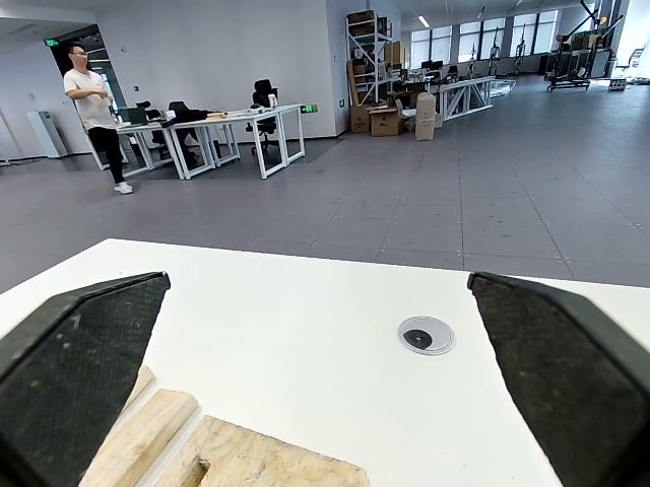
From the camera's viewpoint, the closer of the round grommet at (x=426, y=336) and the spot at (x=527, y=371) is the spot at (x=527, y=371).
